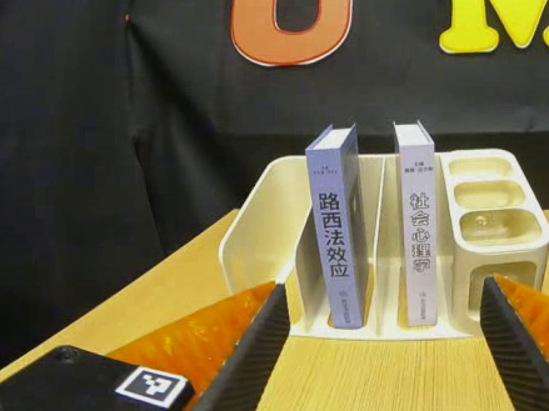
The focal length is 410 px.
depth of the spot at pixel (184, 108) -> 85.3 centimetres.
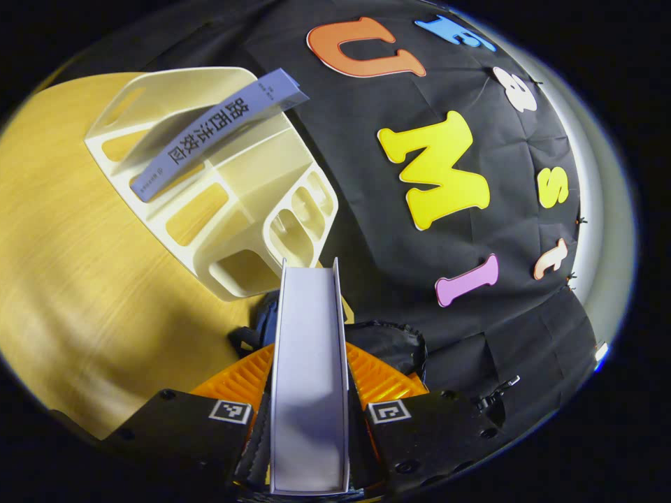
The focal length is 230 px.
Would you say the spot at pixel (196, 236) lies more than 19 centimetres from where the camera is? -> Yes.
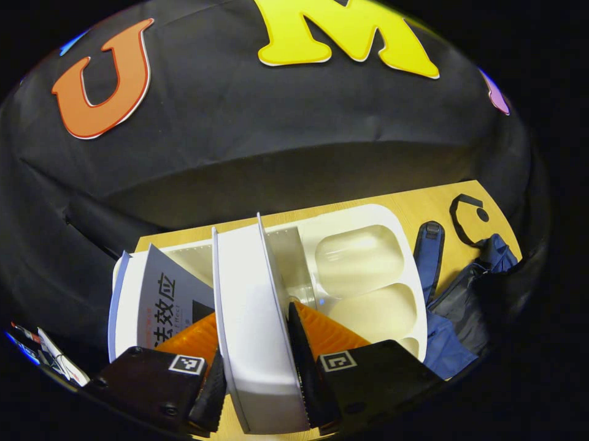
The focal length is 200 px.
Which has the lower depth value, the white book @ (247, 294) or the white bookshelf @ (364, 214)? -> The white book.
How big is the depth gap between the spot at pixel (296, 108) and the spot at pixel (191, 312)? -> 12.7 centimetres.
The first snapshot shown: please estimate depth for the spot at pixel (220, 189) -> 90.6 centimetres.
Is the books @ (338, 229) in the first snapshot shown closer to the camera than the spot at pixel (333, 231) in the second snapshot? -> Yes.
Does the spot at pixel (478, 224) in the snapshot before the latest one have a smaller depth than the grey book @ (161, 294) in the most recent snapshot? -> No.
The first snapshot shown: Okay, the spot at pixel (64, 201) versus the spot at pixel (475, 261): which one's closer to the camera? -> The spot at pixel (475, 261).
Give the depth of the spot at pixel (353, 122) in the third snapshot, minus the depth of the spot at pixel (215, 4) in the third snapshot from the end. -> -46.8 centimetres.
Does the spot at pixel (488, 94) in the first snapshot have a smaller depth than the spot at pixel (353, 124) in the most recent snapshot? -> No.
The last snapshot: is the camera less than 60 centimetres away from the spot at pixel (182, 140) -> Yes.
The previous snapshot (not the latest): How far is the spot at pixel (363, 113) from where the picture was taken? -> 45.8 centimetres.
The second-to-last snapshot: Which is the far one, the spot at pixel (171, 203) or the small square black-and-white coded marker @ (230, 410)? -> The spot at pixel (171, 203).
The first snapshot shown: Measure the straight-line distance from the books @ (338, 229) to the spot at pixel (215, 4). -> 65.0 centimetres.
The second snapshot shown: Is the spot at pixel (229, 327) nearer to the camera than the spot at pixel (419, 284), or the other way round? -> The spot at pixel (229, 327).
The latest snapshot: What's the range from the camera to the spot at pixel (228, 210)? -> 39.8 centimetres.
